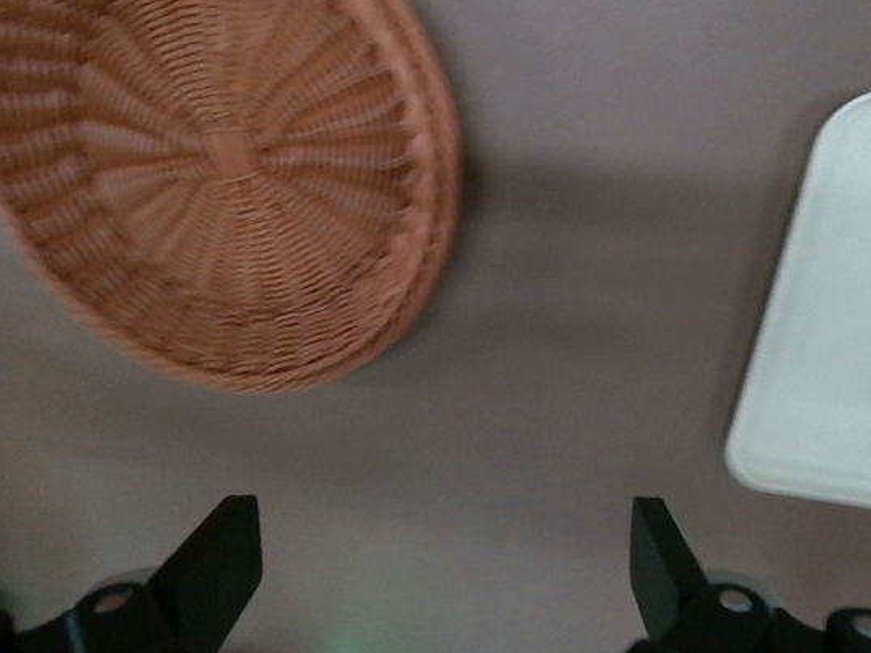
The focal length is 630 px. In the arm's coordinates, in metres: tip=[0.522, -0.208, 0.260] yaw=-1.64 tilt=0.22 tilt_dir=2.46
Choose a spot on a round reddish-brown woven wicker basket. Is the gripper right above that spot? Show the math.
Round reddish-brown woven wicker basket: pixel (217, 122)
Where the gripper would land: (528, 246)
Error right in the image ~ -0.191 m
Error up in the image ~ 0.077 m
Image right, in the arm's axes = (cos(yaw), sin(yaw)) = (cos(-1.64), sin(-1.64)) = (-0.069, -0.998)
Image up, in the arm's axes = (-sin(yaw), cos(yaw)) = (0.998, -0.069)
Move = error right * image right + error up * image up = -0.191 * (-0.069, -0.998) + 0.077 * (0.998, -0.069) = (0.090, 0.185) m
Goal = tip + move = (0.522, -0.208) + (0.090, 0.185) = (0.612, -0.023) m
Distance to move = sqrt(0.090**2 + 0.185**2) = 0.206 m
Lined up (within 0.02 m)? 0.206 >= 0.02, so no
